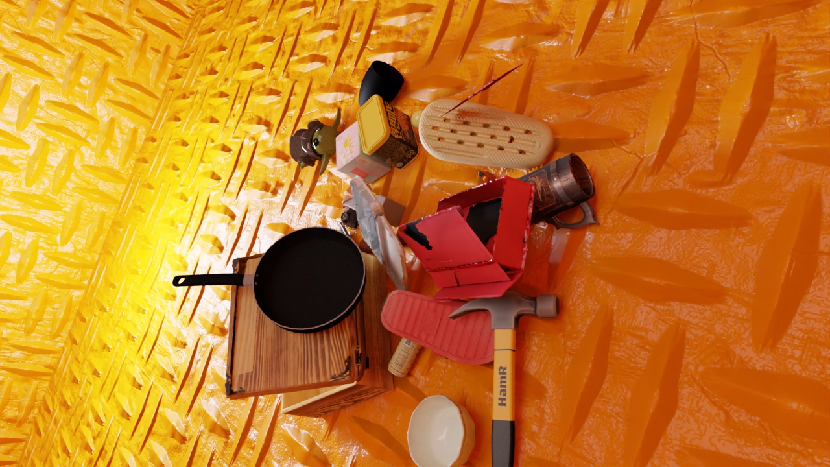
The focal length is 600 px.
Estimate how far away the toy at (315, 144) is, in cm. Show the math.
Opposite edges: (339, 108), (300, 167)
Real span ≈ 17.8 cm
Span in pixels = sqrt((339 - 300)^2 + (167 - 108)^2) = 71 px
Depth = focal length * real span / span in pixels = 600 * 17.8 / 71 = 150.4 cm
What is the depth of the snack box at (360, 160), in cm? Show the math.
Opposite edges: (339, 134), (375, 180)
Real span ≈ 13.0 cm
Span in pixels = sqrt((375 - 339)^2 + (180 - 134)^2) = 58 px
Depth = focal length * real span / span in pixels = 600 * 13.0 / 58 = 134.5 cm
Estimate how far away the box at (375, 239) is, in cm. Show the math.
Opposite edges: (350, 180), (408, 287)
Real span ≈ 22.1 cm
Span in pixels = sqrt((408 - 350)^2 + (287 - 180)^2) = 122 px
Depth = focal length * real span / span in pixels = 600 * 22.1 / 122 = 108.7 cm
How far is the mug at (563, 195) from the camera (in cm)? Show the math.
Opposite edges: (555, 160), (574, 229)
Real span ≈ 11.1 cm
Span in pixels = sqrt((574 - 555)^2 + (229 - 160)^2) = 72 px
Depth = focal length * real span / span in pixels = 600 * 11.1 / 72 = 92.5 cm
